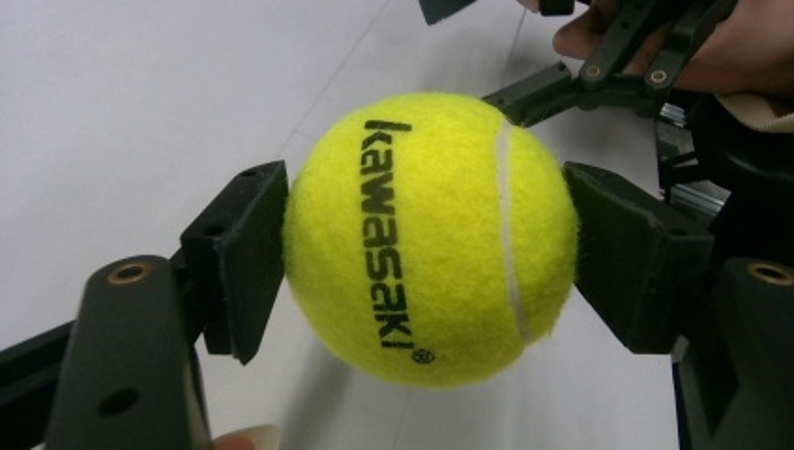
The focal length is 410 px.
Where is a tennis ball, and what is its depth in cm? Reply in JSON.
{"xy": [431, 218], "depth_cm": 6.2}
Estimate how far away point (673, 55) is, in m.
0.152
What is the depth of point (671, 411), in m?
0.167
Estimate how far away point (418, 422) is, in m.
0.143
